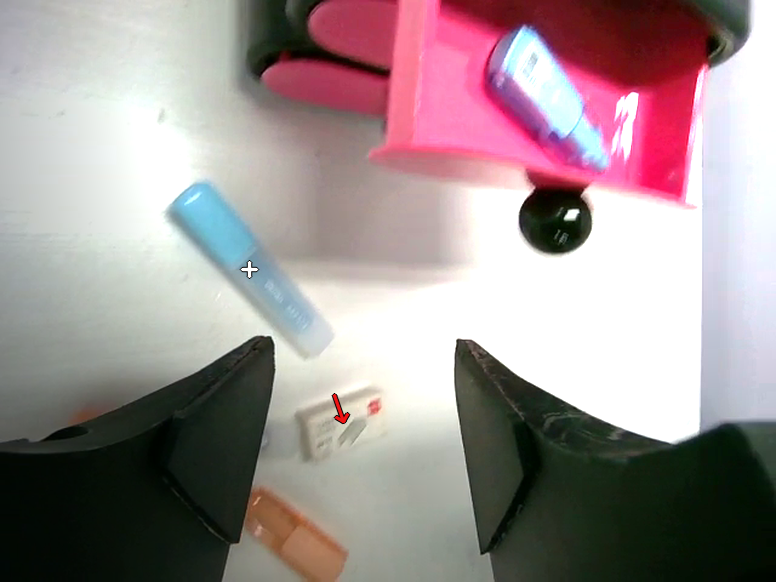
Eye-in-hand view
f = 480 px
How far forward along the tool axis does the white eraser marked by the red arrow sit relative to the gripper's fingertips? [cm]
4.4
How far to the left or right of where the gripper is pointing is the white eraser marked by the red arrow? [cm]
left by 1.7
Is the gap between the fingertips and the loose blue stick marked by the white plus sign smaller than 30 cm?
yes
